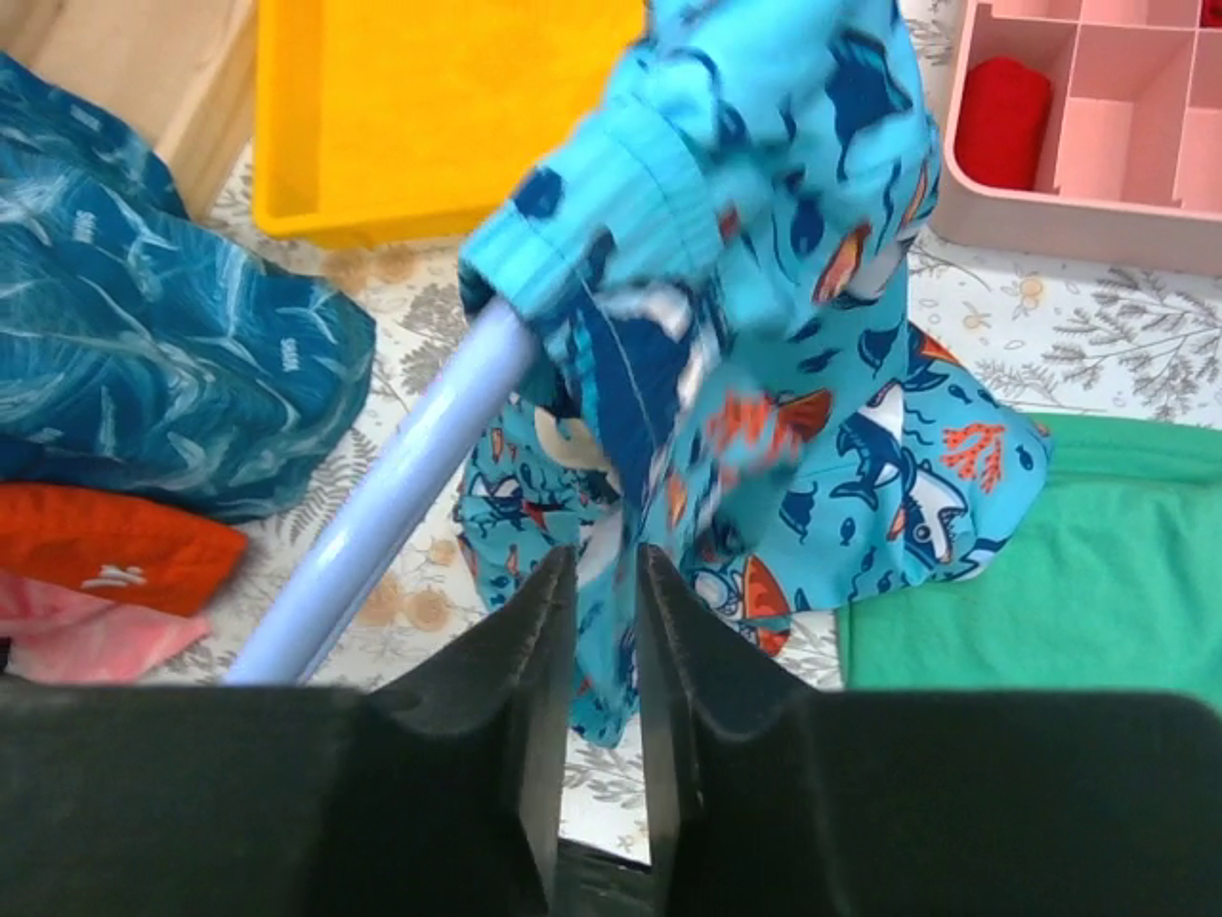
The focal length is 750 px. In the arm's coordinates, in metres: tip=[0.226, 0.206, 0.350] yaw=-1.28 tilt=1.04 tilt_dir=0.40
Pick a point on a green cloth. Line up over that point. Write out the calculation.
Green cloth: at (1100, 597)
Going straight down, the gripper lands at: (707, 580)
Error right in the picture ≈ 0.220 m
Error up in the picture ≈ -0.008 m
Picture right, in the arm's axes = (cos(yaw), sin(yaw)) = (cos(-1.28), sin(-1.28)) = (0.287, -0.958)
Picture up, in the arm's axes = (-sin(yaw), cos(yaw)) = (0.958, 0.287)
Move = error right · picture right + error up · picture up = 0.220 · (0.287, -0.958) + (-0.008) · (0.958, 0.287) = (0.055, -0.213) m
Target = tip + move = (0.226, 0.206) + (0.055, -0.213) = (0.281, -0.007) m
Distance to move = √(0.055² + (-0.213)²) = 0.220 m
Lined up to begin with (within 0.02 m)? 0.220 ≥ 0.02, so no
